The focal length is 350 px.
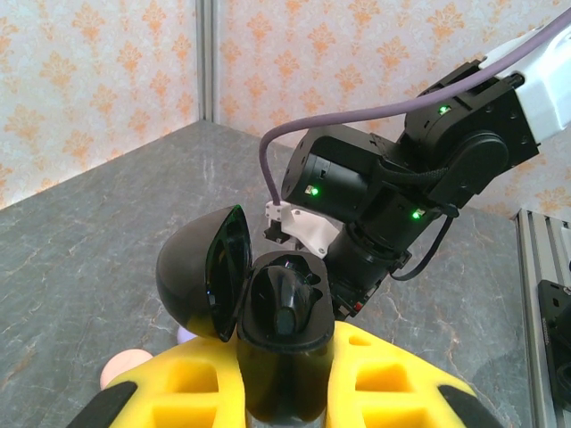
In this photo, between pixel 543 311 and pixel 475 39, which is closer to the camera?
pixel 543 311

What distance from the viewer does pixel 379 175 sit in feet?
0.834

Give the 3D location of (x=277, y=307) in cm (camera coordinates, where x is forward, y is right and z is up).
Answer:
(6.7, -0.1, -1.8)

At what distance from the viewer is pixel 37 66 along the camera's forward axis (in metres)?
0.513

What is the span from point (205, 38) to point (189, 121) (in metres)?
0.193

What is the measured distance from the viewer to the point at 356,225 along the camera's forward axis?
304mm

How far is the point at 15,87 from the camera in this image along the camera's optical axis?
497 millimetres

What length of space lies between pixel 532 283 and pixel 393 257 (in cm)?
33.0

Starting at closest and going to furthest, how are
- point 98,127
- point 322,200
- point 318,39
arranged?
point 322,200, point 98,127, point 318,39

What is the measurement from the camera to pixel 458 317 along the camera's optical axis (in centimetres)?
43.3

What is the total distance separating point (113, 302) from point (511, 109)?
41.5cm

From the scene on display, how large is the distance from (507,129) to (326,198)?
0.125 meters

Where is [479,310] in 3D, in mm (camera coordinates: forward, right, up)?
(447, 255, -123)

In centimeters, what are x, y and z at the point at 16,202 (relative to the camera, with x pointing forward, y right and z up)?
(52.3, -39.8, 1.8)

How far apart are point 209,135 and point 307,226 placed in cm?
50.1

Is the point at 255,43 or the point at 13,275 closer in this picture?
the point at 13,275

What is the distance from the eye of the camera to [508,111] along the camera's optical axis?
21.6 cm

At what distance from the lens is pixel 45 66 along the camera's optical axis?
523mm

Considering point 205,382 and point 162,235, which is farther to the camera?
point 162,235

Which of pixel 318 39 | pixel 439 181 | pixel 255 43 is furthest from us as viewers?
pixel 255 43

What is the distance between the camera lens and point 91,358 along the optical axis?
1.122ft

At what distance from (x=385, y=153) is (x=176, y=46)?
2.110 ft

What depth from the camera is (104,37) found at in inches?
23.21
